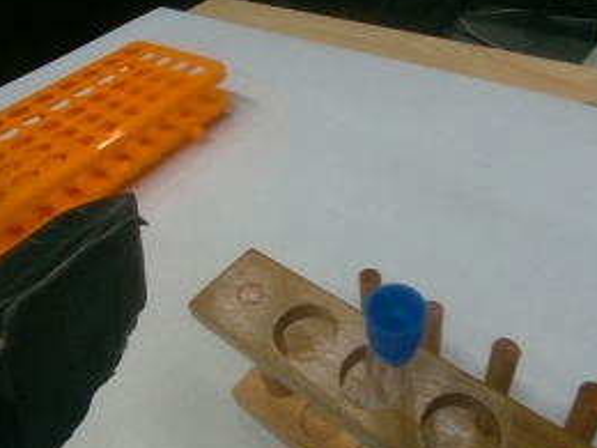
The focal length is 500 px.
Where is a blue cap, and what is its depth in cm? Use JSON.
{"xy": [393, 304], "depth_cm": 13.7}
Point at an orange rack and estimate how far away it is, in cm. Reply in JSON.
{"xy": [60, 150], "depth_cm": 34.7}
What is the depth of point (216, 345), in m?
0.272
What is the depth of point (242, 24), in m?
0.640
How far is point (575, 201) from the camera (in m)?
0.324
